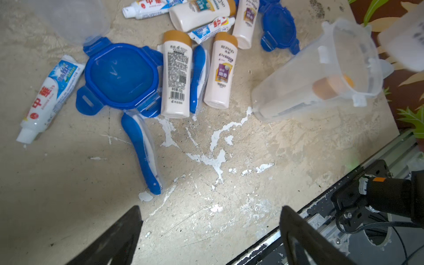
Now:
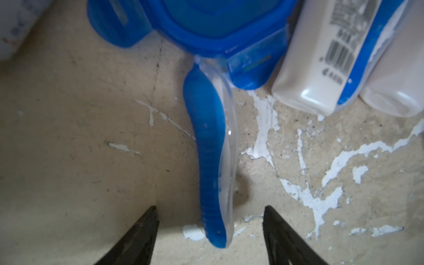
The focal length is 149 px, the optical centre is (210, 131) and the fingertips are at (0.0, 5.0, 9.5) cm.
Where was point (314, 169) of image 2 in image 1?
[202, 143]
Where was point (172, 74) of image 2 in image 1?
[116, 120]
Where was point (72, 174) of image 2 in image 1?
[72, 178]
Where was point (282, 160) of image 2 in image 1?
[183, 144]
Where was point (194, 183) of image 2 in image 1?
[139, 167]
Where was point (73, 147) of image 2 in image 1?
[72, 164]
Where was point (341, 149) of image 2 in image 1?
[212, 130]
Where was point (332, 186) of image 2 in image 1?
[217, 150]
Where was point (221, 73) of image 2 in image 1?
[137, 113]
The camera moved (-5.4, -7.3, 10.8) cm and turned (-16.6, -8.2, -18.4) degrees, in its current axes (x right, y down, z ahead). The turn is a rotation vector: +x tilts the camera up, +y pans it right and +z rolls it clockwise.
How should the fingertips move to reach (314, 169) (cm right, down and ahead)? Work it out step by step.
In image 1: (202, 143)
Lens distortion: small
Without the rotation = (202, 143) rotated by (16.6, 8.2, 18.4) degrees = (227, 100)
Disparity in x = 227 - 314 = -87 px
Pixels from centre = 227 - 210 = 17 px
Depth = (focal length * move right - pixels from centre * move ahead) / disparity = (149 * (-5.4) - 17 * 10.8) / (-87) = (-804.6 - 183.6) / (-87) = -988.2 / (-87) = 11.4 cm
Right of the camera ≈ 7.9 cm
Down from the camera ≈ 2.7 cm
From the fingertips = (right, down, depth) - fingertips = (7.9, 2.7, 11.4) - (0.0, 5.0, 9.5) = (7.9, -2.3, 1.9) cm
Is that point where the fingertips would close? no
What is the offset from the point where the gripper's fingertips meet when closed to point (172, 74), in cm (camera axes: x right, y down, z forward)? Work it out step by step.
In image 1: (116, 120)
Lens distortion: small
Without the rotation = (116, 120) rotated by (16.6, 8.2, 18.4) degrees = (151, 50)
Disparity in y = 50 - 74 = -24 px
Pixels from centre = 50 - 131 = -81 px
Depth = (focal length * move down - pixels from centre * move ahead) / disparity = (149 * (-7.3) - (-81) * 10.8) / (-24) = (-1087.7 - (-874.8)) / (-24) = -212.9 / (-24) = 8.9 cm
Right of the camera ≈ -2.3 cm
Down from the camera ≈ -3.2 cm
From the fingertips = (right, down, depth) - fingertips = (-2.3, -3.2, 8.9) - (0.0, 5.0, 9.5) = (-2.3, -8.2, -0.6) cm
Is that point where the fingertips would close? no
